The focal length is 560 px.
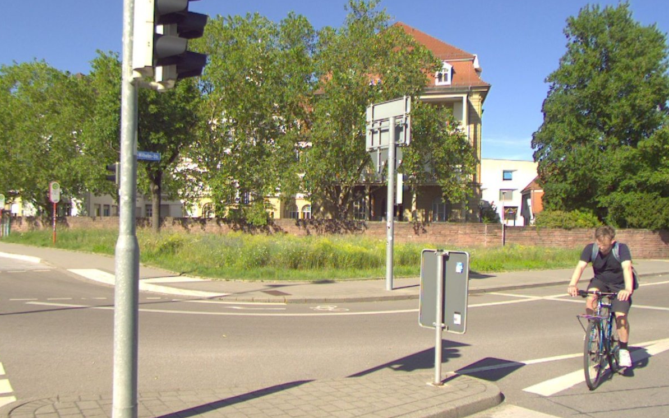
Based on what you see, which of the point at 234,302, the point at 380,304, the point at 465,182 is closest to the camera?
the point at 234,302

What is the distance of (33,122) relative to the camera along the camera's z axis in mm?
46990

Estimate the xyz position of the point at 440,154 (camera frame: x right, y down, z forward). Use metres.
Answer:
(7.96, -3.96, 44.29)

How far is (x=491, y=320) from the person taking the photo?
35.1 ft

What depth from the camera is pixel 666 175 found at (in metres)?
46.9

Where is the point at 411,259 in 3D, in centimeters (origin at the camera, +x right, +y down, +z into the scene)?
(297, 193, 2242)

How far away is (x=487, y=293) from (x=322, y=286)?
4.70 meters

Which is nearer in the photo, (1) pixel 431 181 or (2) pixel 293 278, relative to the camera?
(2) pixel 293 278

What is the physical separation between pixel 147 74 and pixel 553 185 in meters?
78.5

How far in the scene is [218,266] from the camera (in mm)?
17159

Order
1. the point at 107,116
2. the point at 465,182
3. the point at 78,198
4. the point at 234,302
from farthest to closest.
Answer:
the point at 78,198, the point at 465,182, the point at 107,116, the point at 234,302

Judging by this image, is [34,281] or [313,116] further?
[313,116]

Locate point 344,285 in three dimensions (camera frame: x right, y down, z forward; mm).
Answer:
(248, 2049, 15552)

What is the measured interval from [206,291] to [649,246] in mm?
43150

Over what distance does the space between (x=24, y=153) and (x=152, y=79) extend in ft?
163

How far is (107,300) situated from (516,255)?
21955 millimetres

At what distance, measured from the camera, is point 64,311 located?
9.12 m

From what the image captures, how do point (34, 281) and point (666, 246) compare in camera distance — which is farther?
point (666, 246)

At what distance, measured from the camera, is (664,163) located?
159 ft

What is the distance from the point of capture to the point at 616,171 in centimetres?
4958

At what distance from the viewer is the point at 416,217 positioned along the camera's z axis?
54129 millimetres

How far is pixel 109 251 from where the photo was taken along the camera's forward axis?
22.1 m

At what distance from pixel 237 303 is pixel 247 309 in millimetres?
816
